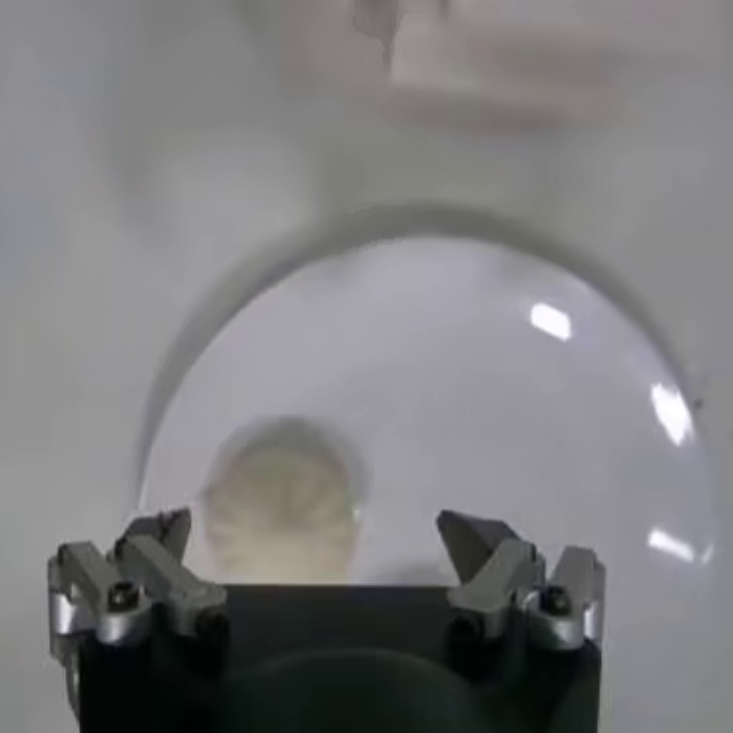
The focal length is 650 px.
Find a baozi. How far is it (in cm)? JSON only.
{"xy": [281, 502], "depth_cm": 36.3}
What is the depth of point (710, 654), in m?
0.383
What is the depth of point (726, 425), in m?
0.382
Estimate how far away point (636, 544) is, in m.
0.377
